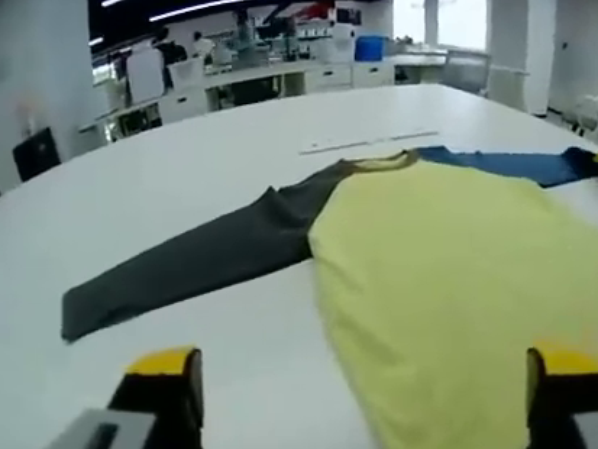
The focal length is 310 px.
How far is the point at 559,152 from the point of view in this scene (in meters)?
0.46

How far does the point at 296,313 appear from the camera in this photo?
0.813ft

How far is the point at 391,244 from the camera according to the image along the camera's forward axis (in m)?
0.30

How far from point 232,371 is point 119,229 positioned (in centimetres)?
32.4

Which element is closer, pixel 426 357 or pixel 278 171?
pixel 426 357

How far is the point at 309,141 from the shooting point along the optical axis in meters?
0.61

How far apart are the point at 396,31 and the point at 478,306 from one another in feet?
24.67

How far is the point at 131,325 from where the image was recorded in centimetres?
25.6

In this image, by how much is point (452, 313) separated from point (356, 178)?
0.25 metres

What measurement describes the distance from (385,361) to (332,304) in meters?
0.07

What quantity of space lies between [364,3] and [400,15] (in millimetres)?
907

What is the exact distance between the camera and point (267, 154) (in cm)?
57.2

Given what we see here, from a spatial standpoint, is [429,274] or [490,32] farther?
[490,32]

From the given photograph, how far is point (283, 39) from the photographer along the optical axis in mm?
5270

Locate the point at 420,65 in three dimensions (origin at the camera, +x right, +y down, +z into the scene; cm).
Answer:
(122.7, -171.8, 276.3)

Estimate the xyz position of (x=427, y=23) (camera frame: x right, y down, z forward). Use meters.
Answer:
(2.507, -4.319, 5.045)

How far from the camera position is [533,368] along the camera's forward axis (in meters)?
0.07

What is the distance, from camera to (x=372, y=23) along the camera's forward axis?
5971 millimetres

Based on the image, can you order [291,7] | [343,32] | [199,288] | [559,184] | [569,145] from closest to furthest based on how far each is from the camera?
[199,288] → [559,184] → [569,145] → [343,32] → [291,7]

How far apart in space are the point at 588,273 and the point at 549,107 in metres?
5.36

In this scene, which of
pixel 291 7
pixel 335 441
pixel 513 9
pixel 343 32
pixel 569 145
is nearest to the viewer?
pixel 335 441

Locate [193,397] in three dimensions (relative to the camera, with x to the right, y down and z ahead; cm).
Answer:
(-3.6, 5.4, 8.2)

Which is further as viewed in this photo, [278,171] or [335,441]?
[278,171]
